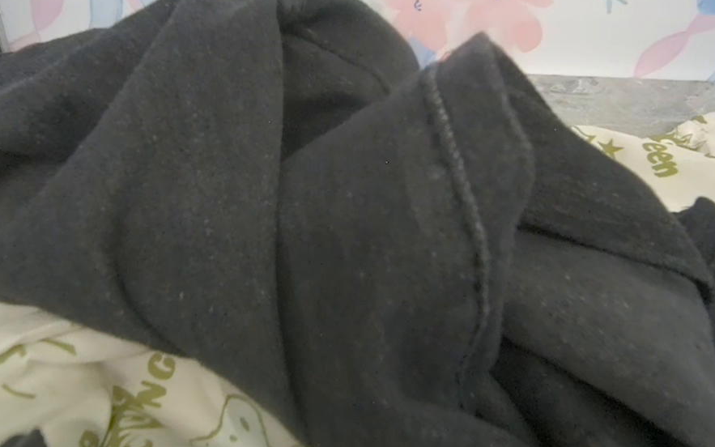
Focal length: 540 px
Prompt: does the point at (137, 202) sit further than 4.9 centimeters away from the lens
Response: yes

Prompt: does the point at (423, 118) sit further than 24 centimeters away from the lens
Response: no

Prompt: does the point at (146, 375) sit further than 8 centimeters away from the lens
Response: yes

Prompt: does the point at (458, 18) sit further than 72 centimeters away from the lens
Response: no

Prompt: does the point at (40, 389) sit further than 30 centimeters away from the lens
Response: no

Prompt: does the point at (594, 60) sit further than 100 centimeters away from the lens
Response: no

